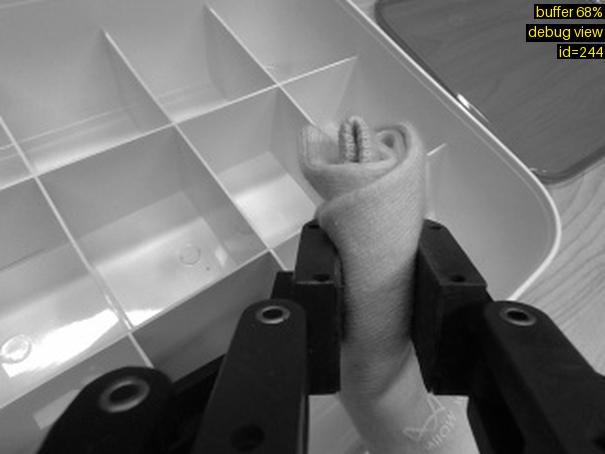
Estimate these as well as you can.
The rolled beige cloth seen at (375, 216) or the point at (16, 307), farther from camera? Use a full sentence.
Of the rolled beige cloth seen at (375, 216) and the point at (16, 307), the one with the larger depth is the point at (16, 307).
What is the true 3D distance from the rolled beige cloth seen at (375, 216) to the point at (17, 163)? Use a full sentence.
In the real scene, the rolled beige cloth seen at (375, 216) and the point at (17, 163) are separated by 234 millimeters, point to point.
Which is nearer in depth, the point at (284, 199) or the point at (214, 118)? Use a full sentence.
Looking at the point at (284, 199) and the point at (214, 118), the camera sits closer to the point at (214, 118).
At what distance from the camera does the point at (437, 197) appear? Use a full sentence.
The point at (437, 197) lies at roughly 247 millimeters from the camera.
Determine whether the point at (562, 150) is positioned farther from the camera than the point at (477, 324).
yep
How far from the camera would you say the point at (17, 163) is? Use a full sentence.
The depth of the point at (17, 163) is 238 millimeters.
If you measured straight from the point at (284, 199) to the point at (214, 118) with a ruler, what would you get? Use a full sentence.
Going straight from the point at (284, 199) to the point at (214, 118) covers 66 millimeters.
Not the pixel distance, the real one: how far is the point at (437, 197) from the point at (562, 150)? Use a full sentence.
The 3D distance between the point at (437, 197) and the point at (562, 150) comes to 157 millimeters.
